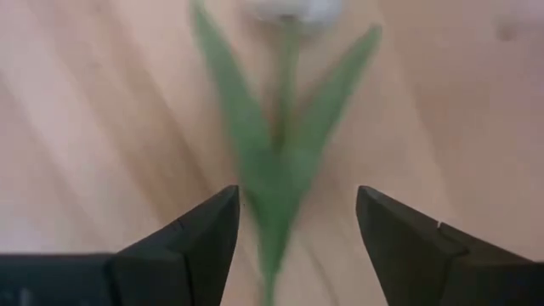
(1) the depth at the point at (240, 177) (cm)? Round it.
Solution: 11 centimeters.
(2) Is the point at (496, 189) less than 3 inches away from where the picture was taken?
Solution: Nope.
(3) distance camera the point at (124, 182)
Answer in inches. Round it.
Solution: 4 inches.
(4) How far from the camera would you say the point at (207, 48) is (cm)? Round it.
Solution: 10 centimeters.
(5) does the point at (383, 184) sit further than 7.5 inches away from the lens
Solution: Nope.
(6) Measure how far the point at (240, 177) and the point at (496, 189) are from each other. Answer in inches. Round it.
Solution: 5 inches.
